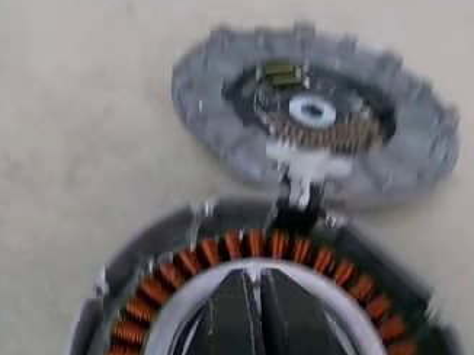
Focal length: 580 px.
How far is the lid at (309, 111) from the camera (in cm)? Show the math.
Real size: about 8.5 cm
Edge pixels: (174, 81), (457, 145)
Size in the image = sqrt((457 - 174)^2 + (145 - 81)^2) = 290 px
Distance from the camera = focal length * real size / size in the image = 580 * 8.5 / 290 = 17.0 cm
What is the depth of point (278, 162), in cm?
15.2
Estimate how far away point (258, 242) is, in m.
0.113
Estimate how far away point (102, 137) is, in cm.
16.9
